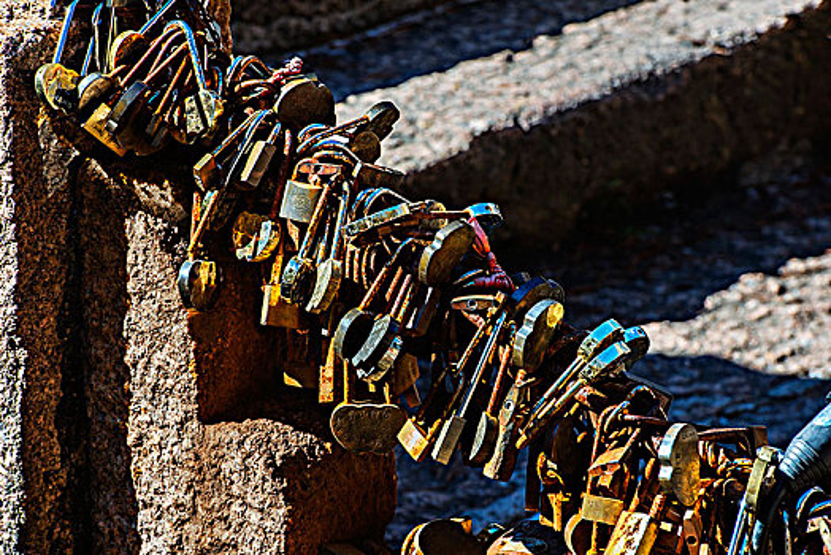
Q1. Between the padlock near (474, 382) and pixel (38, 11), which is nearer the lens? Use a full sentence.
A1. Depth-wise, of pixel (38, 11) and the padlock near (474, 382), the nearer is the padlock near (474, 382).

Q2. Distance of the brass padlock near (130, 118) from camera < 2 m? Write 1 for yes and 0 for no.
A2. 1

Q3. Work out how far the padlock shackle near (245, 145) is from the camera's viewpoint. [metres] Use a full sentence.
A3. The depth of the padlock shackle near (245, 145) is 1.22 m.

